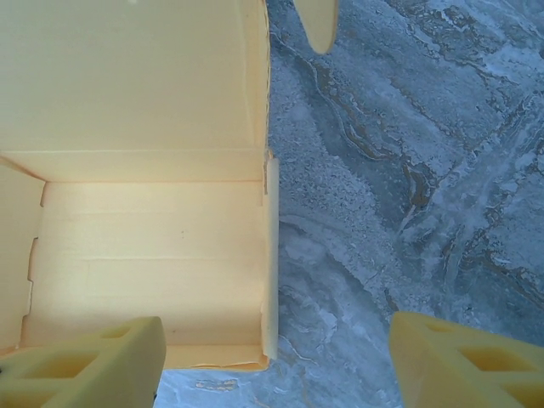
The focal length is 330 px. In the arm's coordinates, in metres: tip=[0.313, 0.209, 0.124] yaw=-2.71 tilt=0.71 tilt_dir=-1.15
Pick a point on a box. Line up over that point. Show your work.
Box: at (138, 166)
Where the gripper would land: (274, 311)
Error right in the image: about -0.075 m
Error up in the image: about 0.079 m
Image right, in the arm's axes = (cos(yaw), sin(yaw)) = (cos(-2.71), sin(-2.71)) = (-0.908, -0.418)
Image up, in the arm's axes = (-sin(yaw), cos(yaw)) = (0.418, -0.908)
Move = error right * image right + error up * image up = -0.075 * (-0.908, -0.418) + 0.079 * (0.418, -0.908) = (0.101, -0.040) m
New position = tip + move = (0.313, 0.209) + (0.101, -0.040) = (0.414, 0.169) m
Distance to move = sqrt(0.101^2 + (-0.040)^2) = 0.109 m
Lined up to begin with (within 0.02 m)? 0.109 >= 0.02, so no
